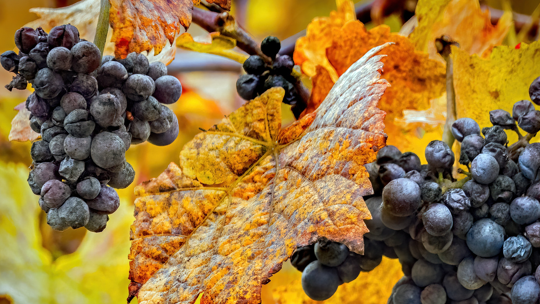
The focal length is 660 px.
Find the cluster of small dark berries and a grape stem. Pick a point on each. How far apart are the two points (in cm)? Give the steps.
Cluster of small dark berries: pixel (471, 269), depth ≈ 21.6 cm
Grape stem: pixel (450, 94), depth ≈ 24.5 cm
Gap in the image plane ≈ 6.3 cm
Depth gap = 24.5 − 21.6 = 2.9 cm
Total distance = √(gap in the image plane² + depth gap²) = √(6.3² + 2.9²) = 6.9 cm
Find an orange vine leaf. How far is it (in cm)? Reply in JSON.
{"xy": [248, 211], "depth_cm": 21.4}
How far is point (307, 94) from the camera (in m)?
0.249
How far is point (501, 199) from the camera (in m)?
0.212
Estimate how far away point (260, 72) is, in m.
0.241
